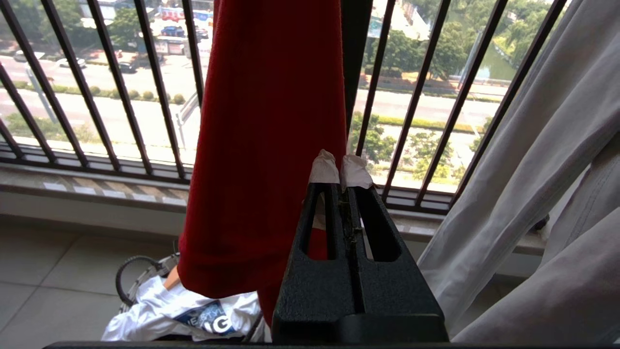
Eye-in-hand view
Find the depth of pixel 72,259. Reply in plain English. In camera coordinates, pixel 72,259 has a depth of 132.0 cm.
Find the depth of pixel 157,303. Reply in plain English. In camera coordinates, pixel 157,303 has a depth of 78.7 cm.
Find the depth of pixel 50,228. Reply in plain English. In camera coordinates, pixel 50,228 has a depth of 142.3 cm.
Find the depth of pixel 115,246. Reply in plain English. In camera coordinates, pixel 115,246 has a depth of 136.5 cm.
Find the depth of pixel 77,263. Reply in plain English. In camera coordinates, pixel 77,263 has a depth of 130.9 cm.
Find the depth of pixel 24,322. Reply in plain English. In camera coordinates, pixel 24,322 has a depth of 114.1 cm.
